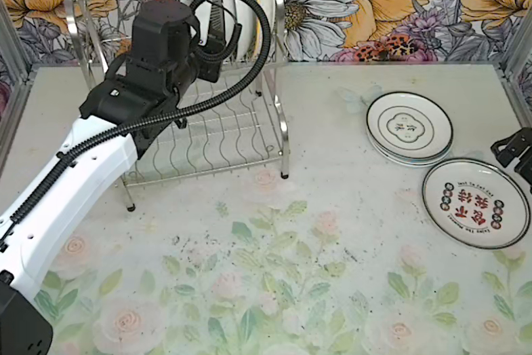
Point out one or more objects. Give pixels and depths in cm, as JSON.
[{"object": "floral patterned white plate", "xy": [467, 197], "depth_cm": 100.8}]
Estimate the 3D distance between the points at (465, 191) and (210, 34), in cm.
64.0
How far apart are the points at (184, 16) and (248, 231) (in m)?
0.518
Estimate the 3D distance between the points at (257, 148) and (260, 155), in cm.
1.9
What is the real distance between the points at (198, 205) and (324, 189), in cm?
25.0
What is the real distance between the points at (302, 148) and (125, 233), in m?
0.395
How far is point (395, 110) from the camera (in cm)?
112.5
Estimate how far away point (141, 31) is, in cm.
55.7
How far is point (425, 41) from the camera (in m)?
1.240
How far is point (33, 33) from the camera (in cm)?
120.9
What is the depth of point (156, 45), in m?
0.554
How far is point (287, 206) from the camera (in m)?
0.998
